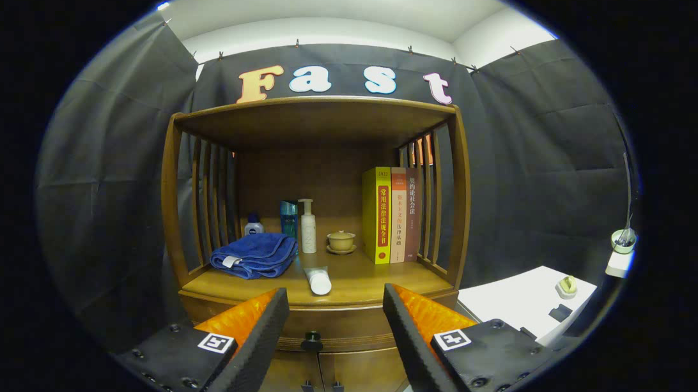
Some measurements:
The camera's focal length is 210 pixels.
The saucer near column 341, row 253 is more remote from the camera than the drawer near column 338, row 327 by 31.9cm.
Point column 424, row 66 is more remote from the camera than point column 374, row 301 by 82.0cm.
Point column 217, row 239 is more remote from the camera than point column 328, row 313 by 17.0cm.
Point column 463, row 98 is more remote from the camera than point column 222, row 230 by 61.9cm.
